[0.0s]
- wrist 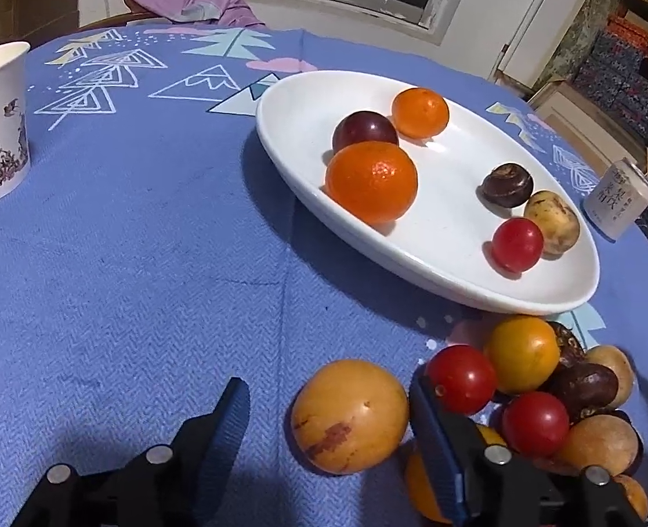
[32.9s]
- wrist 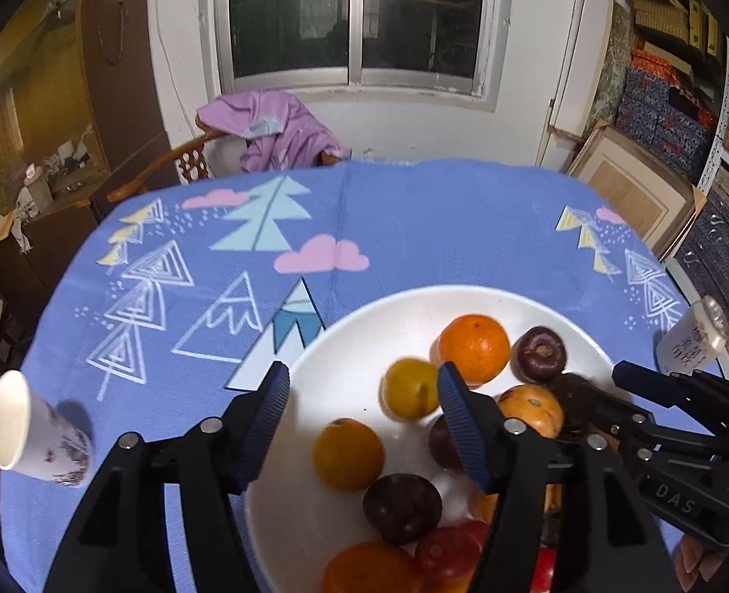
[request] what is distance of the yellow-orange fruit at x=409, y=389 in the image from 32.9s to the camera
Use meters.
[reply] About 0.154 metres.
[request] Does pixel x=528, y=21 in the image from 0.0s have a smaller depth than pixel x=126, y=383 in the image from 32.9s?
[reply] No.
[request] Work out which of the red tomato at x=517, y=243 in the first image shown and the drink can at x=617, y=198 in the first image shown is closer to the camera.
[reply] The red tomato.
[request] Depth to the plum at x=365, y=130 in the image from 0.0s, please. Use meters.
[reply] About 0.191 metres.
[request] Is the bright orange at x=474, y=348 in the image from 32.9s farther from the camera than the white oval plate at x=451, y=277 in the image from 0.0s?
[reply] Yes.
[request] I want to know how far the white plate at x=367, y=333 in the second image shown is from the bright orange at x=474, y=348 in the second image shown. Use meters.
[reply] About 0.068 metres.
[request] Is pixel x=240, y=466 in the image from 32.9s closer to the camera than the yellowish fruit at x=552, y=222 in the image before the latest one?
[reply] Yes.
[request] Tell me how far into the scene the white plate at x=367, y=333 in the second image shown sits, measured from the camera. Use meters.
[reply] About 0.191 metres.
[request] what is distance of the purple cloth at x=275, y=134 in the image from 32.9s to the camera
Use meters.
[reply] About 0.750 metres.
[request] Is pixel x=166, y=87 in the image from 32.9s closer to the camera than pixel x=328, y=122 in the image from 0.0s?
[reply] No.
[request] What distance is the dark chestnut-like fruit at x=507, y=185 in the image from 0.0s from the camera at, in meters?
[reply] About 0.225 metres.
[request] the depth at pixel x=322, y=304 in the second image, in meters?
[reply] About 0.239 metres.
